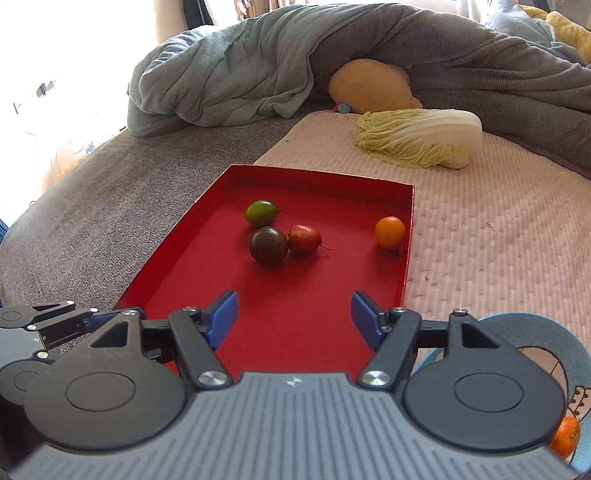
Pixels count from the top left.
**Could you estimate how far the surface at (374, 185) is from the camera? Answer in cm. A rough figure will do.**
30 centimeters, roughly.

**Could you estimate how far the surface at (222, 251) is from the camera? Answer in cm. A rough figure will do.**
30 centimeters, roughly.

**Could you estimate how far the surface at (360, 279) is from the camera? Answer in cm. A rough figure will do.**
25 centimeters, roughly.

